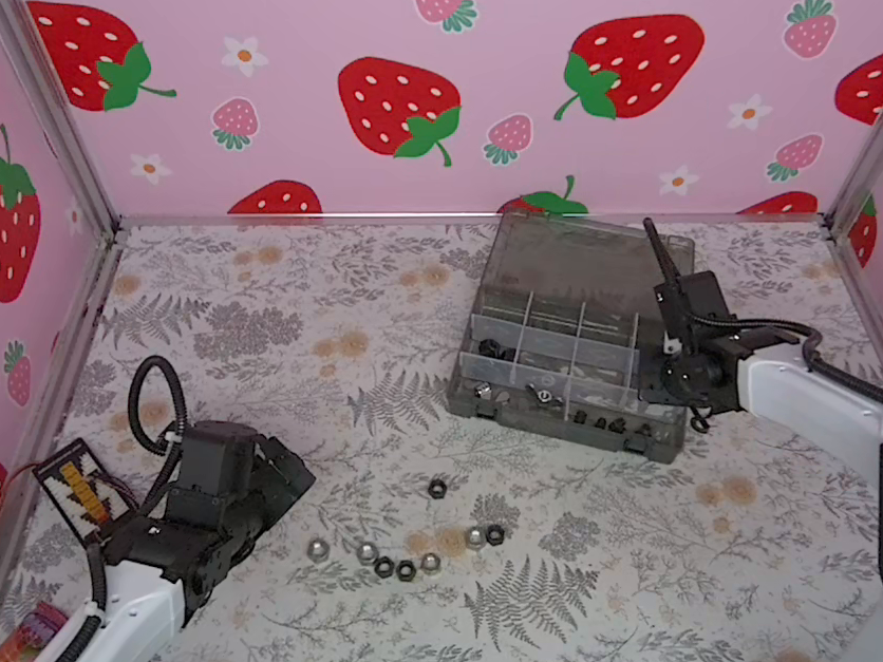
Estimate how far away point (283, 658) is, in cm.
82.5
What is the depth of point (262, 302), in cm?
113.3
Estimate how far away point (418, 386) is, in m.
1.042
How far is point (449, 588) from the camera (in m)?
0.869
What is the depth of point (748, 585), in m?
0.871
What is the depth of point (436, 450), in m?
0.982
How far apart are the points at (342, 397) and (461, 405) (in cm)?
16.0
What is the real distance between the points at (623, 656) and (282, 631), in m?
0.370
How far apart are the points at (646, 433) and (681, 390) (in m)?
0.175
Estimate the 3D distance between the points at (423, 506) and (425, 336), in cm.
25.6
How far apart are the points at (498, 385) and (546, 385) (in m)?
0.065
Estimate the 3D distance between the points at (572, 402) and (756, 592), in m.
0.293
